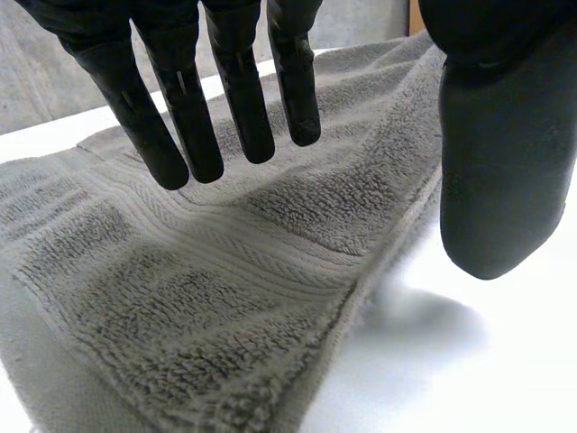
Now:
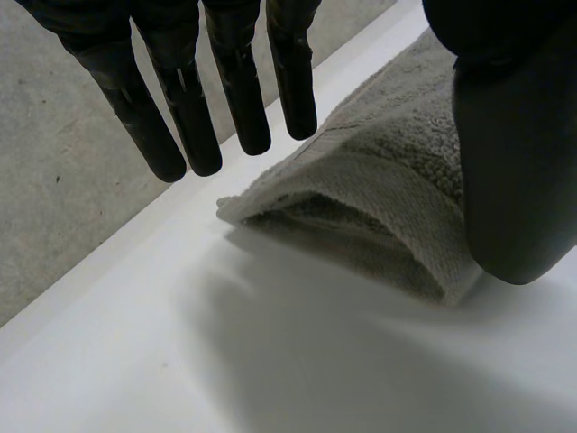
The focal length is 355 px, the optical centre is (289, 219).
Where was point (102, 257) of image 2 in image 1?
out of view
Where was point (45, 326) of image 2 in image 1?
out of view
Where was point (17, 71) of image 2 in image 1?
out of view
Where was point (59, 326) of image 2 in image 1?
out of view
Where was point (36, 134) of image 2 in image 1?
out of view
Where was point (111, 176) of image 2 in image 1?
out of view
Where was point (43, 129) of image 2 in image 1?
out of view
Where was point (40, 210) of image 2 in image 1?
out of view
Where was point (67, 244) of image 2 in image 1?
out of view
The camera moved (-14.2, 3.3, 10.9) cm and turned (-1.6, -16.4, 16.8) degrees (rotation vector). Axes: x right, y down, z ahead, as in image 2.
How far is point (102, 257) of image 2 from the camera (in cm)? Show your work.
Same point in image 1: out of view, so can't triangulate
Estimated depth ≈ 43.4 cm
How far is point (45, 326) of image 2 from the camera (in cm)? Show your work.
Same point in image 1: out of view, so can't triangulate
Estimated depth ≈ 34.8 cm
